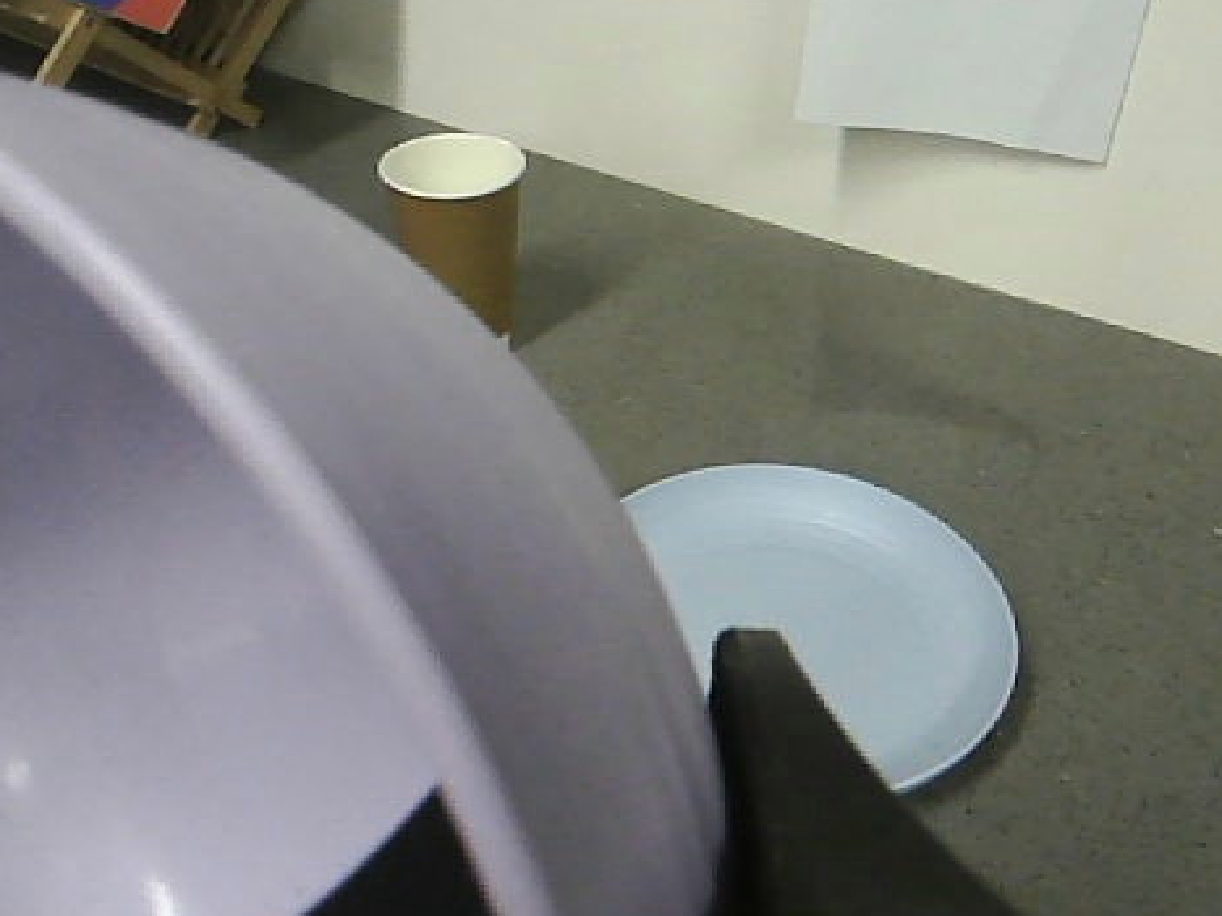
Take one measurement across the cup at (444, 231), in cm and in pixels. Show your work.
Physical size ≈ 7.1 cm
Edges: (396, 227), (516, 237)
Size in pixels = √((516 − 396)² + (237 − 227)²) = 120 px
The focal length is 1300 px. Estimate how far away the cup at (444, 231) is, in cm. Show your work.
Distance = focal length × physical size ÷ size in pixels = 1300 × 7.1 ÷ 120 = 76.9 cm
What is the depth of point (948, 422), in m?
0.79
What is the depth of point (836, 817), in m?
0.09
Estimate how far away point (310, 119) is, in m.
1.16
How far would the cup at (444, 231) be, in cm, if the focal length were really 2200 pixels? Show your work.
Distance = focal length × physical size ÷ size in pixels = 2200 × 7.1 ÷ 120 = 130.2 cm
